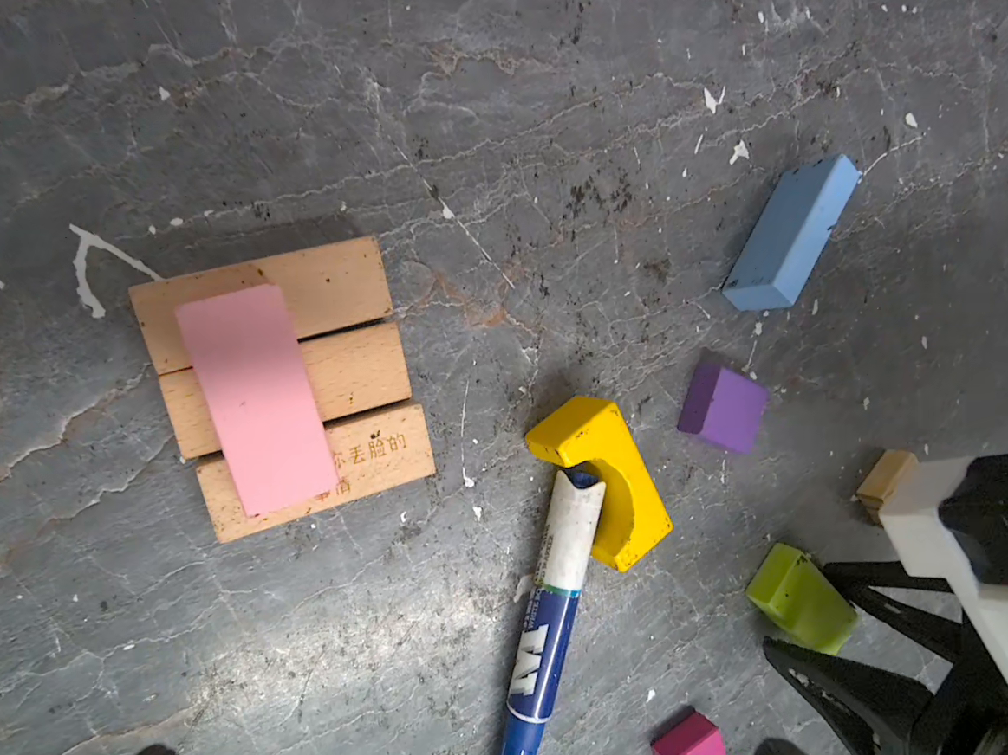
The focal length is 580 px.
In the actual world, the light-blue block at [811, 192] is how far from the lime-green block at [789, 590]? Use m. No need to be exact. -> 0.17
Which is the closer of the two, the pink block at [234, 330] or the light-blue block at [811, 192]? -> pink block
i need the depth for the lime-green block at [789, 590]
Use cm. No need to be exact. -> 28
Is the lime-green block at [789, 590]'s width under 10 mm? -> No
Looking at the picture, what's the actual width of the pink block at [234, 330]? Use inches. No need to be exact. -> 1
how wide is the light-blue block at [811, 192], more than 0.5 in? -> Yes
